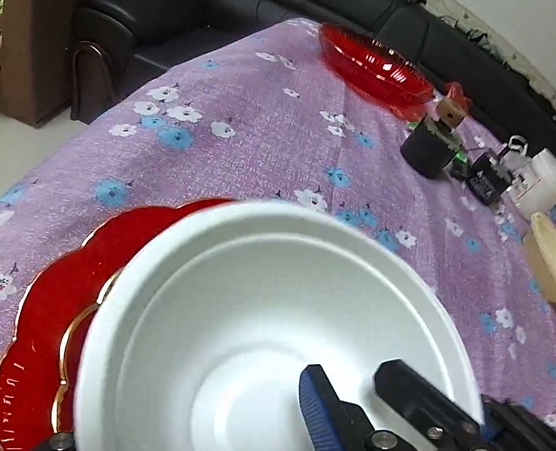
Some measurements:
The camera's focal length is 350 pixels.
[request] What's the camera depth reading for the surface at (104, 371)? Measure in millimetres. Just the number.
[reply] 77
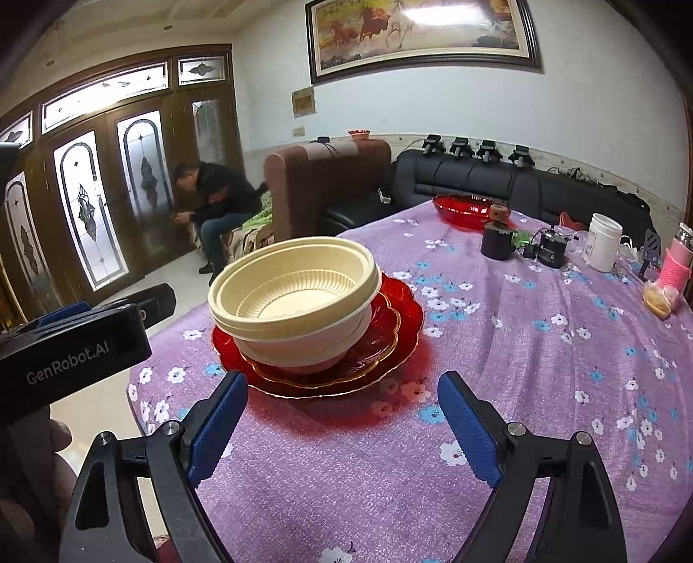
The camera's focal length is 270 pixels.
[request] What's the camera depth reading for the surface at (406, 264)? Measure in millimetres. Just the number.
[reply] 415
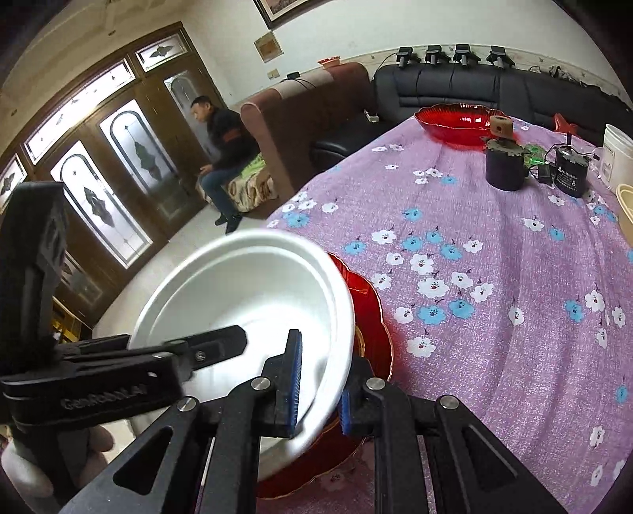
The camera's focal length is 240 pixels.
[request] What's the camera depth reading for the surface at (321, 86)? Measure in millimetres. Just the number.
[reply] 1115
